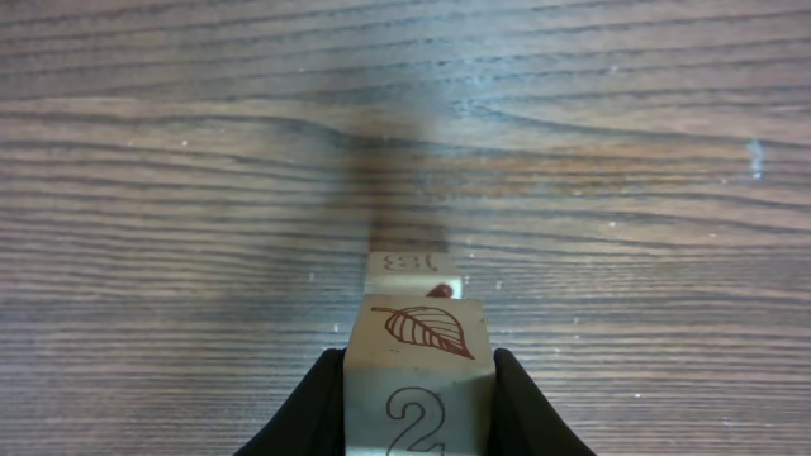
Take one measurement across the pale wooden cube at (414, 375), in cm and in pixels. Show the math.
Real size ≈ 2.9 cm
Edge pixels: (344, 375), (494, 375)
Size in pixels = 494 - 344 = 150 px
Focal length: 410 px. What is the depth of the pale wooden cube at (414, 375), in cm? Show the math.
Depth = focal length * real size / size in pixels = 410 * 2.9 / 150 = 7.9 cm
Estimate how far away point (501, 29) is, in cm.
14.1
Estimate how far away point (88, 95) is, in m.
0.139
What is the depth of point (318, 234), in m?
0.152
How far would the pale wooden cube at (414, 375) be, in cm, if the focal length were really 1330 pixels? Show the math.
Depth = focal length * real size / size in pixels = 1330 * 2.9 / 150 = 25.7 cm
